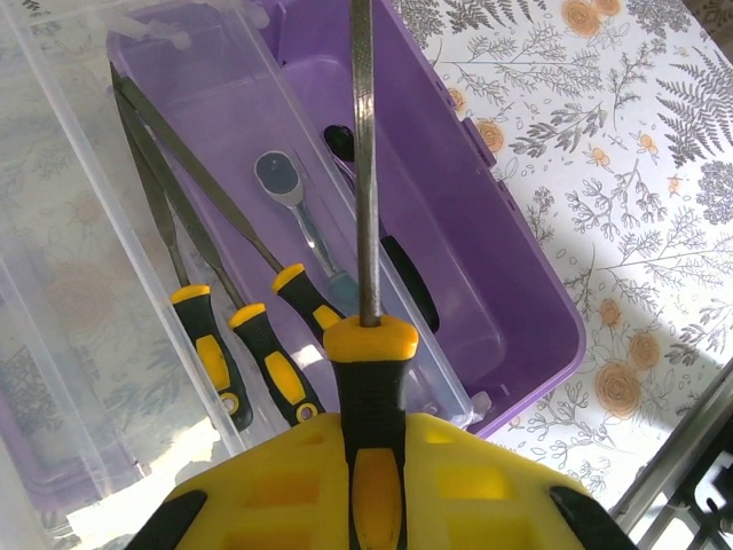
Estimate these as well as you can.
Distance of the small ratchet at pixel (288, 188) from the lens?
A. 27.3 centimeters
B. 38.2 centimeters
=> A
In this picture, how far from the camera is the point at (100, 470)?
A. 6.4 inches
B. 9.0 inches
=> B
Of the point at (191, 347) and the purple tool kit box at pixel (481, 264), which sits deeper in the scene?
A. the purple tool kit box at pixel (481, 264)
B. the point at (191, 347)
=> A
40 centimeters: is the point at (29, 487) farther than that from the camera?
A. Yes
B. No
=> B
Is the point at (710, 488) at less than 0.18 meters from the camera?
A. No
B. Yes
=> A
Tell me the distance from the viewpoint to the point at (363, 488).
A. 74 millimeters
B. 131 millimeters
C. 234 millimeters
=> A
